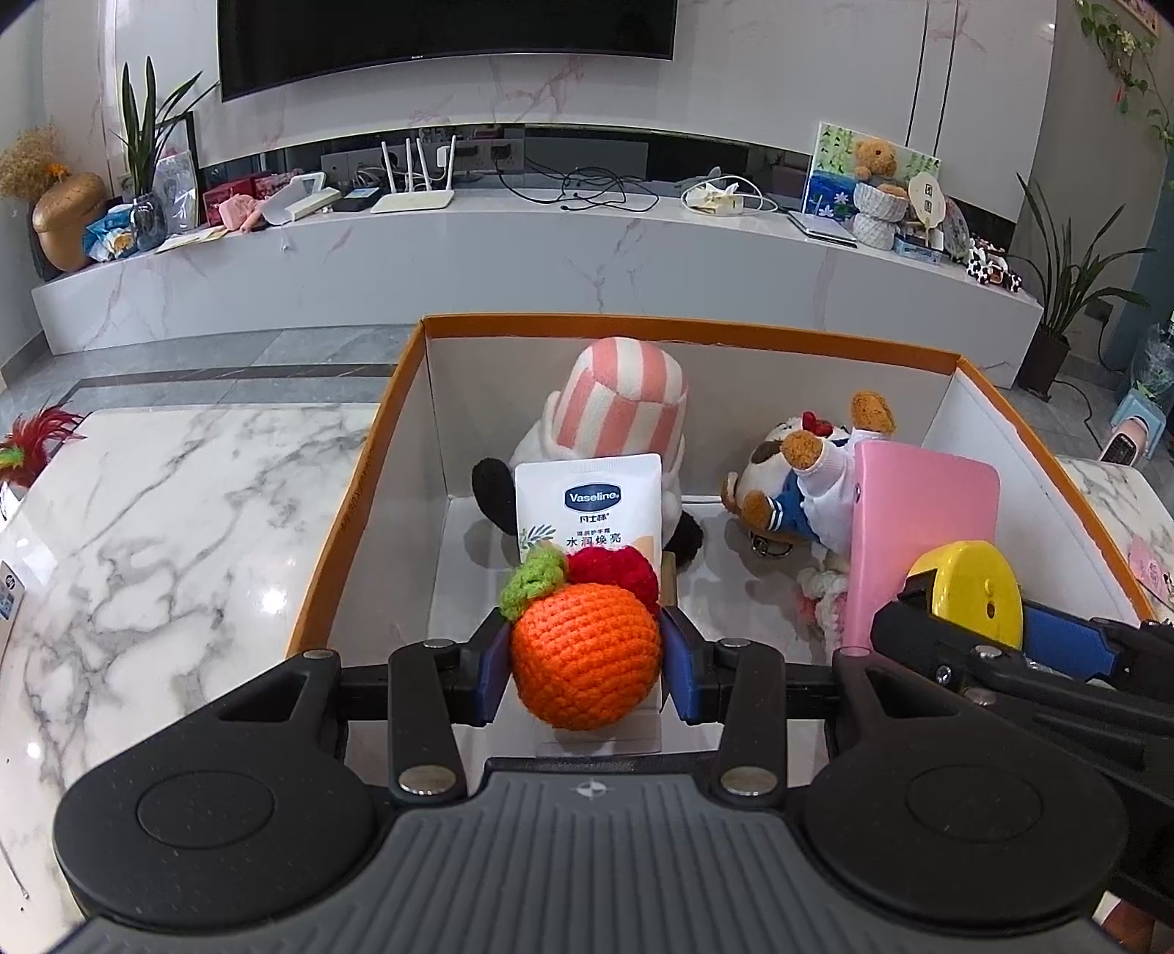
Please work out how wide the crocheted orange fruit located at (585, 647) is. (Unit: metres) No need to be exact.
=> 0.03 metres
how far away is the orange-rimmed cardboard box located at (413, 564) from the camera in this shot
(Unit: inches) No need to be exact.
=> 8 inches
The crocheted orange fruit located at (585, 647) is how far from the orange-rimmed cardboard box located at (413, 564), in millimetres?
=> 118 millimetres
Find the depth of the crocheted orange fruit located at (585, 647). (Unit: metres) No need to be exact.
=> 0.12 metres
